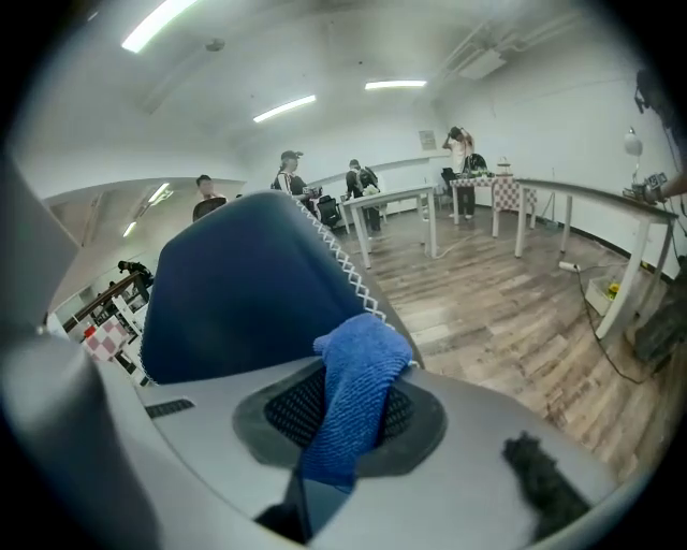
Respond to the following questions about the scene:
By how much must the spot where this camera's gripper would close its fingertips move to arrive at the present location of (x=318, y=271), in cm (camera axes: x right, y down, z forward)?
(-1.9, -5.8, 3.6)

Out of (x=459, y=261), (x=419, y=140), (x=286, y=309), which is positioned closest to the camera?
(x=286, y=309)

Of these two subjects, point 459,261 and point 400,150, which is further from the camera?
point 400,150

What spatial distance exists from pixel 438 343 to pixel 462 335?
0.15 m

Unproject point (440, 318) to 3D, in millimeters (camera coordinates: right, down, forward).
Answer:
(618, 275, 963)

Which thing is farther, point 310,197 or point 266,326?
point 310,197

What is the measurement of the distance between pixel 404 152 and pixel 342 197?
2.16m

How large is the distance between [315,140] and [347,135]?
85.1 cm

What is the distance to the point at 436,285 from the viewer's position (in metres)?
1.27

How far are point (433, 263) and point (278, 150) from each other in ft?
15.34

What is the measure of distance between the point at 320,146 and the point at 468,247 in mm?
4211

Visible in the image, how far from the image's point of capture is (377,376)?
7.2cm

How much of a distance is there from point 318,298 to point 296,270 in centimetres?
3.2

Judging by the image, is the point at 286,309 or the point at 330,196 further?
the point at 330,196

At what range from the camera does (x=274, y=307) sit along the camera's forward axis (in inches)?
5.66

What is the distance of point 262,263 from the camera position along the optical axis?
5.77 inches

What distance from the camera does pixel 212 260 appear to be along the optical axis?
0.495 ft

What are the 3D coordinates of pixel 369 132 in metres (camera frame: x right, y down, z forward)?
(0.605, -3.804, 3.412)

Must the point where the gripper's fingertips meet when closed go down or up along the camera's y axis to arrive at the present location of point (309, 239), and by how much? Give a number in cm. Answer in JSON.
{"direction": "up", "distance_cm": 8.8}

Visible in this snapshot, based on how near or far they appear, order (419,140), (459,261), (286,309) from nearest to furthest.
(286,309) < (459,261) < (419,140)

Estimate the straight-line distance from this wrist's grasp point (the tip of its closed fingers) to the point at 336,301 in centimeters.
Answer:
4.6

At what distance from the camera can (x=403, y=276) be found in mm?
1527

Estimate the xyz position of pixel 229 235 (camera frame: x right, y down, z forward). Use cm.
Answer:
(-12.8, -4.5, 15.1)

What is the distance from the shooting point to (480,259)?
140.1 centimetres

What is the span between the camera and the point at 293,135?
3.36 m

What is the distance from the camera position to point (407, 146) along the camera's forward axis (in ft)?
11.74

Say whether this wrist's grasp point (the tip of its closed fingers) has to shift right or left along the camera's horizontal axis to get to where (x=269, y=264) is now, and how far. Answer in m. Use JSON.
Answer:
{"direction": "left", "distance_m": 0.067}
